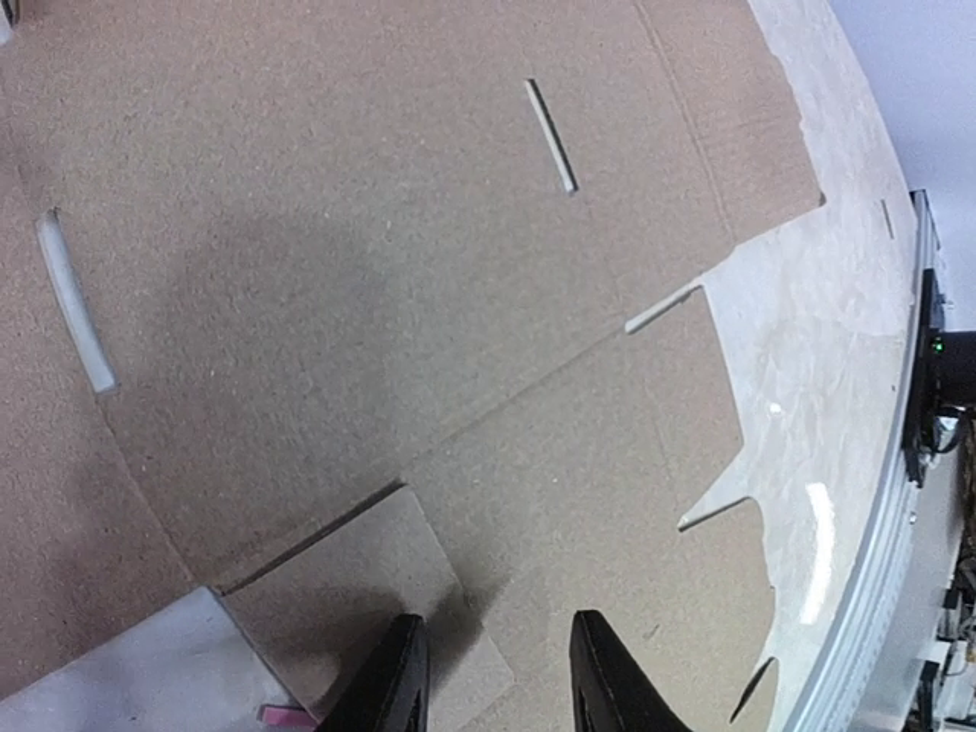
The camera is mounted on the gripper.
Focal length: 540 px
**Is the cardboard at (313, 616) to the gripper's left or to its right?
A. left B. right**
A.

